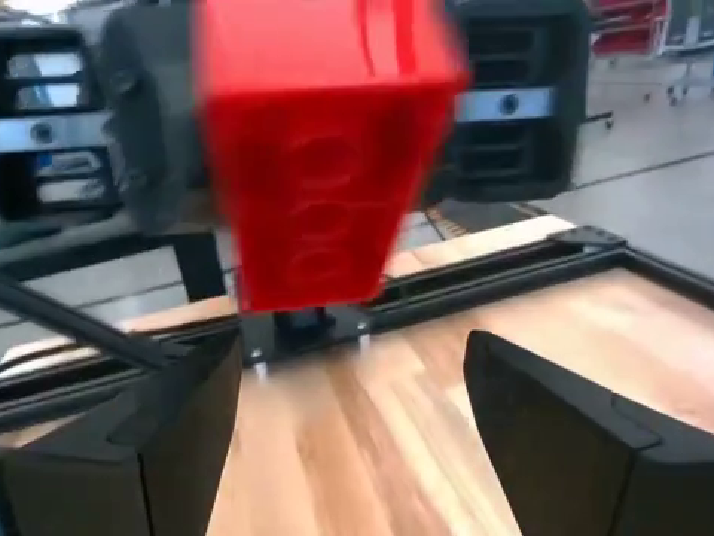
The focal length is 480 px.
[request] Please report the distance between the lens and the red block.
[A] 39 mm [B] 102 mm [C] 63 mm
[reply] [C] 63 mm
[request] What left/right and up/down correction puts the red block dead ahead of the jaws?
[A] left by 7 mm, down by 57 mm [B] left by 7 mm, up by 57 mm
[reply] [B] left by 7 mm, up by 57 mm
